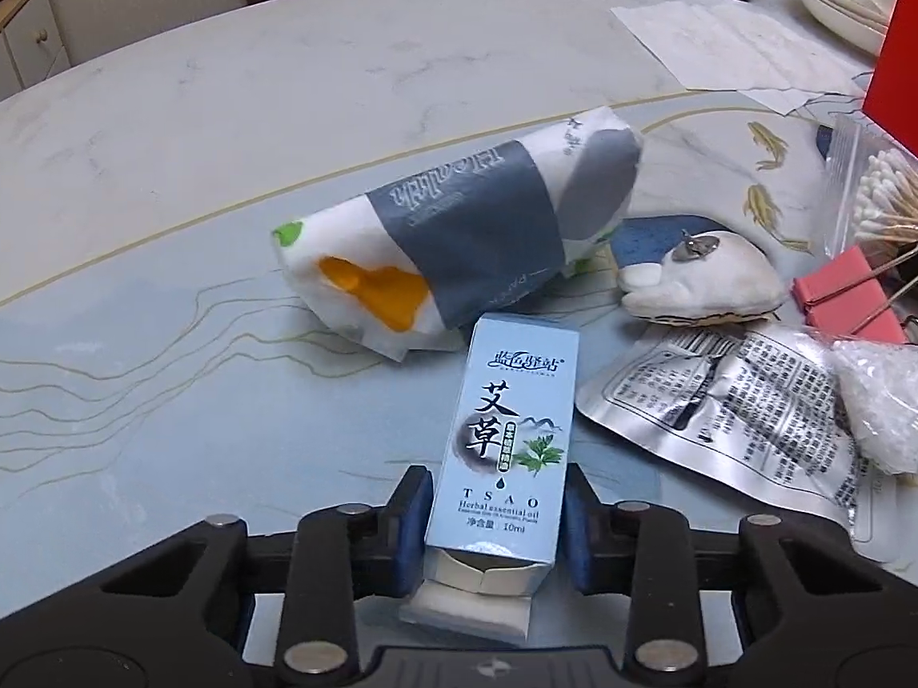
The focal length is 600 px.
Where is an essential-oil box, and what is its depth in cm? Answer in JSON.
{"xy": [496, 506], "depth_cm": 13.1}
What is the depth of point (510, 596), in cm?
12.8
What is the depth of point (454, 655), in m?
0.060
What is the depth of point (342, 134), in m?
0.295
